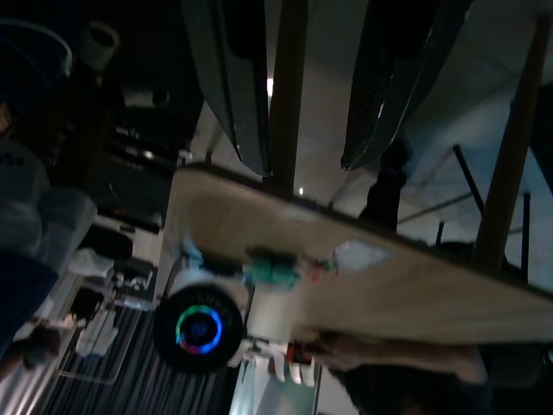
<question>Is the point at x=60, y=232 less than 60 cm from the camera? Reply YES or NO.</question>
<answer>NO</answer>
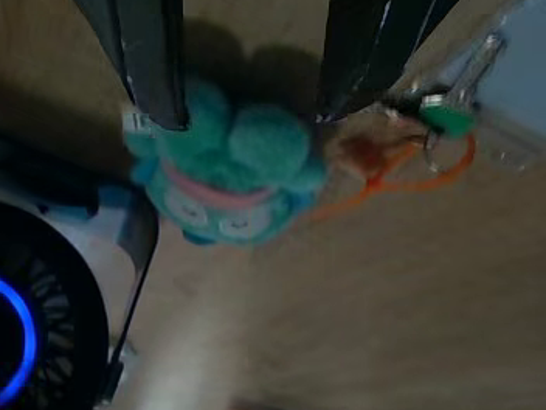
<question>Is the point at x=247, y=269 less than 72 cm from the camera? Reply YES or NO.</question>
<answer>YES</answer>
